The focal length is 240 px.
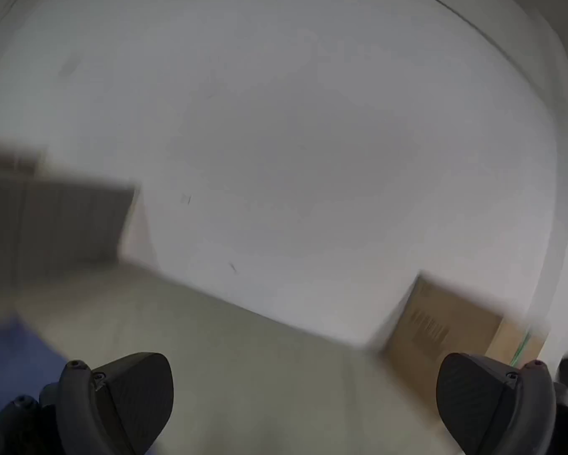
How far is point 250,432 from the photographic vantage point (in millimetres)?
380

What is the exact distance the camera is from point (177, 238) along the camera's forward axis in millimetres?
1054

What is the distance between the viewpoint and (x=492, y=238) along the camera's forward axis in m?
1.107

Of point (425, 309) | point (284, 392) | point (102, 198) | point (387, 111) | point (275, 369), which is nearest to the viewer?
point (284, 392)

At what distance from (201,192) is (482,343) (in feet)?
4.260

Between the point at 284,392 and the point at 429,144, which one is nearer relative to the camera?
the point at 284,392

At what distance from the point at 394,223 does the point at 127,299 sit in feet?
3.985

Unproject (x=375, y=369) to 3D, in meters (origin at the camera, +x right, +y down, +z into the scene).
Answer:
(0.410, 0.643, 0.898)

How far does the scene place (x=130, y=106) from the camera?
100.2 centimetres

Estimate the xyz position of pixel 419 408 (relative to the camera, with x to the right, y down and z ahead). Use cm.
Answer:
(51.3, 69.6, 63.3)

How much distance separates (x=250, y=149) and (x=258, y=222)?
0.341 metres

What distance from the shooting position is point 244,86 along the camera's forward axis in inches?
41.03

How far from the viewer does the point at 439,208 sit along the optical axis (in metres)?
1.110

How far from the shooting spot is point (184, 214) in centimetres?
105.2

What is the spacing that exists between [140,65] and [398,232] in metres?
1.697

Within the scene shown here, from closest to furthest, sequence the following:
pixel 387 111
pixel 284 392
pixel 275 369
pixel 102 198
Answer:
pixel 284 392 → pixel 275 369 → pixel 102 198 → pixel 387 111

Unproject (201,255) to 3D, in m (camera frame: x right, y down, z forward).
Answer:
(-0.388, 0.127, 1.064)

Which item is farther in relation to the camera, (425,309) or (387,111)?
(387,111)

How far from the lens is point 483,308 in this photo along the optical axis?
24.50 inches

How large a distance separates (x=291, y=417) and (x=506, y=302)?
165.8 centimetres

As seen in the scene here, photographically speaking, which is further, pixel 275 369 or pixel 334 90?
pixel 334 90

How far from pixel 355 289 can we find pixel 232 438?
35.90 inches

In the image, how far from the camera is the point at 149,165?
102.7 cm
